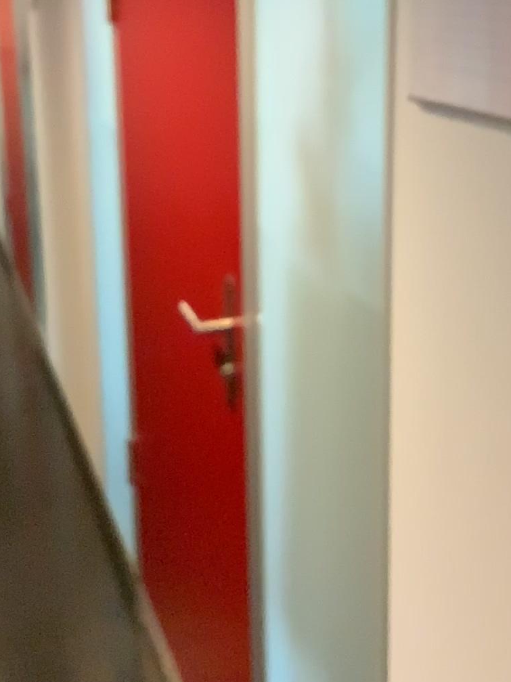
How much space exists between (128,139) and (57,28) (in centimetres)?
90

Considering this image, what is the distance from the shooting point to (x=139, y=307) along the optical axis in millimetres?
2453

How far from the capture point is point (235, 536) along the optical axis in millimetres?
1916

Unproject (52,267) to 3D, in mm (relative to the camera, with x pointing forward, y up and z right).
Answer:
(3440, 230, -638)

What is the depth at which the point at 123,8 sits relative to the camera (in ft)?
7.24

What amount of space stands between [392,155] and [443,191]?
11 cm

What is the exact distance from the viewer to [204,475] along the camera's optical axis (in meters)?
2.07

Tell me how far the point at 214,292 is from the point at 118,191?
33.9 inches

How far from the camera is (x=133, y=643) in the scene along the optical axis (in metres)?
2.80

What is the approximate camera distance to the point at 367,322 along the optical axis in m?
1.25

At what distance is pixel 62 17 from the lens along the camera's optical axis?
3.01 metres

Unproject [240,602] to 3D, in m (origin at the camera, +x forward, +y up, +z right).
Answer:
(1.94, -0.44, -0.03)

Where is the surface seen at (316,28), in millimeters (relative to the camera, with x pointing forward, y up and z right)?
(1281, 370, 73)

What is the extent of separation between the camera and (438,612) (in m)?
1.16

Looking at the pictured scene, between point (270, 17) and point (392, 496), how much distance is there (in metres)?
0.64

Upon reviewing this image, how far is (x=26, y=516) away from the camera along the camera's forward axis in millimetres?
3410
